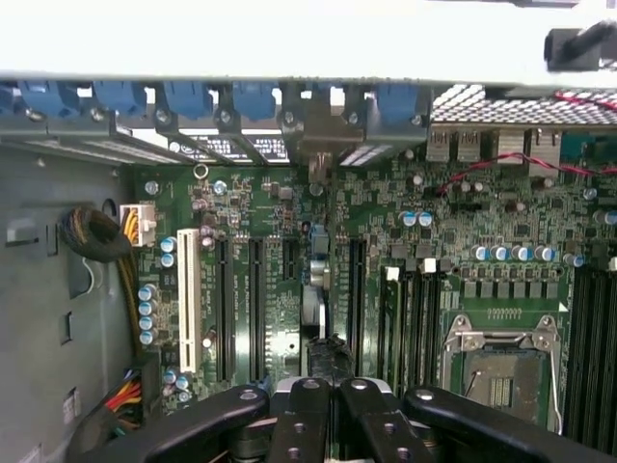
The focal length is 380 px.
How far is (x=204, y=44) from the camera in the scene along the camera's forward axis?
79mm

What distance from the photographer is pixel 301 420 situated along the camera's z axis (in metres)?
0.087

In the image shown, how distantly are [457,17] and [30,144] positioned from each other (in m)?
0.144

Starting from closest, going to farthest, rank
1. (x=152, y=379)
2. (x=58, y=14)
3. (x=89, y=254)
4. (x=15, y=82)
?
(x=58, y=14), (x=15, y=82), (x=89, y=254), (x=152, y=379)

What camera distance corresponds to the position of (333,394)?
112 millimetres

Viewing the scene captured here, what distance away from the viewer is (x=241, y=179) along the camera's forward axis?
0.755ft

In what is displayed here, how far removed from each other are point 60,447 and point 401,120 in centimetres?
20.3

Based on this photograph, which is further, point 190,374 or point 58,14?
point 190,374

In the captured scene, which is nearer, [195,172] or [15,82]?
[15,82]

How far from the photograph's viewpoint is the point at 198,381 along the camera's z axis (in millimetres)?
240

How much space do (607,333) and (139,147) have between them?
290mm

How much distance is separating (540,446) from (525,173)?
165 mm

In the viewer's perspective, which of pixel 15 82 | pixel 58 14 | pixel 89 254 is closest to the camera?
pixel 58 14

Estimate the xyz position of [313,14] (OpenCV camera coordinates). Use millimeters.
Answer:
(1, -46, 78)

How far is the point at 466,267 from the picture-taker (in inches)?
9.33

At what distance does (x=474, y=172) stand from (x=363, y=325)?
0.116 meters

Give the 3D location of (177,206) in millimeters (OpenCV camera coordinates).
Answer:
(-79, -18, 231)

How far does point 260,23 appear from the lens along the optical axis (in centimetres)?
7.8

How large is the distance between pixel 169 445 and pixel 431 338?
193 mm

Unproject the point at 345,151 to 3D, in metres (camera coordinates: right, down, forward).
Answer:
(0.015, -0.034, 0.154)

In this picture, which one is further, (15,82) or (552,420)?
(552,420)

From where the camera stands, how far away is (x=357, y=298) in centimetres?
23.5

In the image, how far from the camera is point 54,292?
16.9cm
